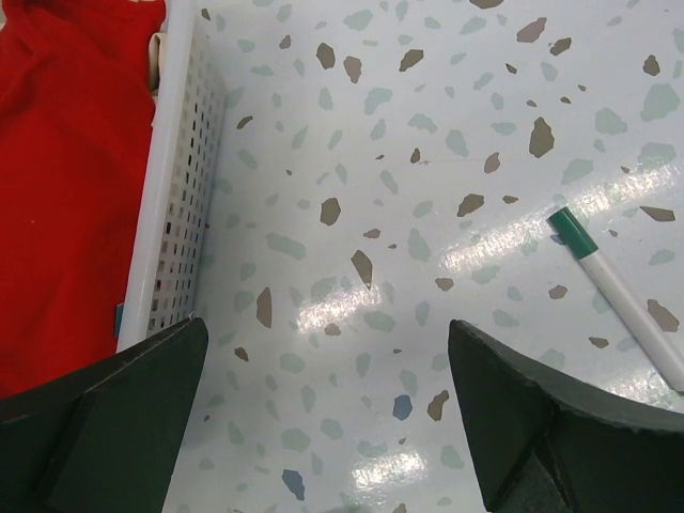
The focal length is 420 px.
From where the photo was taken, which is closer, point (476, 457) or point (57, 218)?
point (476, 457)

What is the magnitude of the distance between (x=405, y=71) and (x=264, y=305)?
7.33 inches

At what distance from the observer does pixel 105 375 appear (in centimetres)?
9.1

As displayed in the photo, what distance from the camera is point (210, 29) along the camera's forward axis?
1.049 ft

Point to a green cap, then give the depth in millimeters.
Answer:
[574,233], 240 millimeters

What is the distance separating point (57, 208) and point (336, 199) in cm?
15.9

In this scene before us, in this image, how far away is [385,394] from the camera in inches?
10.42

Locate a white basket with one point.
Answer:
[176,182]

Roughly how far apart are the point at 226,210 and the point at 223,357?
0.105 metres

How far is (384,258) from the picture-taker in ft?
0.894

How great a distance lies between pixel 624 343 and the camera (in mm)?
236

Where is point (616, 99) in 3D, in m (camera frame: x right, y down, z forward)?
(0.161, -0.096, 0.248)

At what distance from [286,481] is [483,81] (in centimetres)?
29.2

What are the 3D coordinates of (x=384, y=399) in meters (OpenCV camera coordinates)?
(0.022, 0.088, 0.264)

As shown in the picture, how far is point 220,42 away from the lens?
1.037ft

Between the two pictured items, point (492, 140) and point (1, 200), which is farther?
point (492, 140)

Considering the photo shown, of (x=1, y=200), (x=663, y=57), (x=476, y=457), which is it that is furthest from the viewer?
(x=663, y=57)

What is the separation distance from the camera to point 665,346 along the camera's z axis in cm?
23.0

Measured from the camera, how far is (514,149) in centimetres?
25.9
